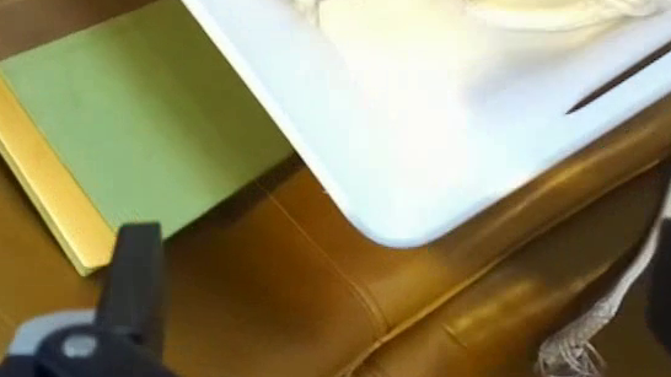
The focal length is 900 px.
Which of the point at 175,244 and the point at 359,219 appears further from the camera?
the point at 175,244

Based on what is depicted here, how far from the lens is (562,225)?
1.779ft

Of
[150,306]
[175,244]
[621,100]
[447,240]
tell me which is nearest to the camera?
[150,306]

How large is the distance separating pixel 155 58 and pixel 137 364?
14.33 inches

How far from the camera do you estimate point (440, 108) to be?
20.98 inches

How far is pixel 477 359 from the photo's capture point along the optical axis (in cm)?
56.2

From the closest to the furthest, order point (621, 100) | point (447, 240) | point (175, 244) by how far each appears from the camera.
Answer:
1. point (621, 100)
2. point (175, 244)
3. point (447, 240)

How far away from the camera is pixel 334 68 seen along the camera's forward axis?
526 millimetres

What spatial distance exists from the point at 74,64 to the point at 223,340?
0.518ft

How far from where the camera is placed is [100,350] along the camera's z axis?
0.11m

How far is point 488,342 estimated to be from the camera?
56.0cm

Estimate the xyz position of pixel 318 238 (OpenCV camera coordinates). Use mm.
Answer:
(-11, 30, 545)

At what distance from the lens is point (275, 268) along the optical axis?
1.727 feet

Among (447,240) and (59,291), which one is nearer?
(59,291)

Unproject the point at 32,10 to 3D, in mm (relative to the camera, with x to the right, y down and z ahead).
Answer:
(-147, -86, 422)

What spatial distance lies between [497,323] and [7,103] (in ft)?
1.04

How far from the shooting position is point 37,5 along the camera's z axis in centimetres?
42.5

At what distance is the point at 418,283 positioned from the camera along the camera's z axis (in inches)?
21.57

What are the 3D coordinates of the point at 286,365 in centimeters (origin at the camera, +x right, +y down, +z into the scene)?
(-2.7, 9.4, 48.2)

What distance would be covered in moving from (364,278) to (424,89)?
0.12 m

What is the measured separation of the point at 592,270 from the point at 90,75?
309mm

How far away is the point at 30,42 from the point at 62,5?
0.03 meters

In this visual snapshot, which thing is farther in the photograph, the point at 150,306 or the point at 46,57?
the point at 46,57
